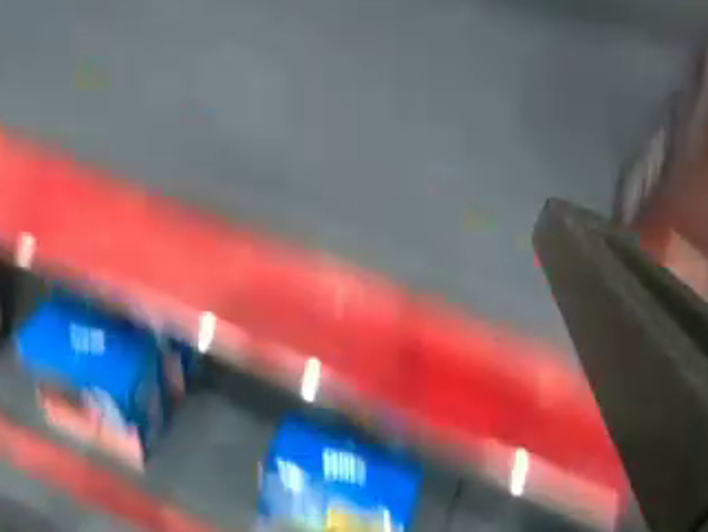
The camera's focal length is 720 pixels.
Does point x=58, y=347 lie beyond 800 mm of the camera? Yes or no? no
Tell me how far into the scene point x=208, y=374 sits, measured from the camera. Reply in plain English. The depth is 589 mm.
Can you tell how far point x=457, y=493 is from the camera? Reply in plain English. About 587 mm from the camera.
what is distance between point x=208, y=374 and point x=58, y=347
Reply in plain English. Approximately 149 mm.
distance point x=371, y=173 and point x=446, y=310
Reply in plain English. Around 52 mm.
Give me the depth of point x=446, y=310. Reply in plain English. Roughly 216 mm.
What's the straight distance from point x=457, y=493 over to point x=398, y=314? Reply in plain English. Best guess: 406 mm.
